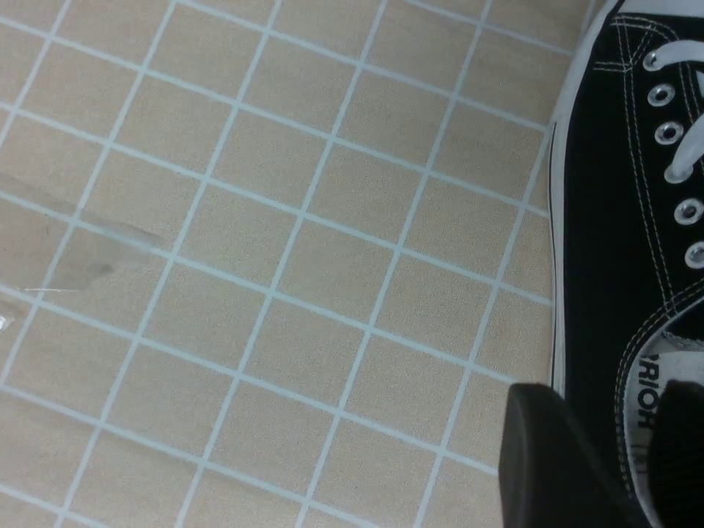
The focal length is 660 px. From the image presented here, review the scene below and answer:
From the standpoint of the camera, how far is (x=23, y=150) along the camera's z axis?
32.5 cm

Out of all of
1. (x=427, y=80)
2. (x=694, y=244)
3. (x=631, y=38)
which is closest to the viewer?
(x=694, y=244)

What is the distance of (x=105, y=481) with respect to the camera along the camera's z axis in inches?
11.63

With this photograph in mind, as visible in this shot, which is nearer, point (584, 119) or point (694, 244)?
point (694, 244)

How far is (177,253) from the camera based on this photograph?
31.7 cm

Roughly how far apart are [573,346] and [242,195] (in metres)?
0.168

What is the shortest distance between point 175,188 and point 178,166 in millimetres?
11

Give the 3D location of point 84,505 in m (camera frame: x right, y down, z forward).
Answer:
(-0.118, 0.107, 0.293)

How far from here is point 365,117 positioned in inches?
13.15

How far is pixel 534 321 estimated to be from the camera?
31.5 cm

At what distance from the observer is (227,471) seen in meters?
0.298

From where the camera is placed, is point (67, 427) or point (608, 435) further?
point (67, 427)

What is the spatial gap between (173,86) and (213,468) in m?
0.187

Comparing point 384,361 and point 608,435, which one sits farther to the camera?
point 384,361

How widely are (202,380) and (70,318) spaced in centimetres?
6.9

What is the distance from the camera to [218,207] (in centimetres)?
32.2

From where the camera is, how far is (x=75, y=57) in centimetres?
33.6

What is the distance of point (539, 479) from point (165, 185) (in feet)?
0.893

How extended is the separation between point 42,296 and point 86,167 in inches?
2.58

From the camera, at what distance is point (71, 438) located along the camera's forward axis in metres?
0.299

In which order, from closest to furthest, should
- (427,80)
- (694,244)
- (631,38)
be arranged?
(694,244), (631,38), (427,80)

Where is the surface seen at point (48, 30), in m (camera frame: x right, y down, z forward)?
(-0.154, -0.118, 0.339)

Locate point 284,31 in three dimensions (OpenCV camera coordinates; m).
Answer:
(-0.034, -0.119, 0.342)
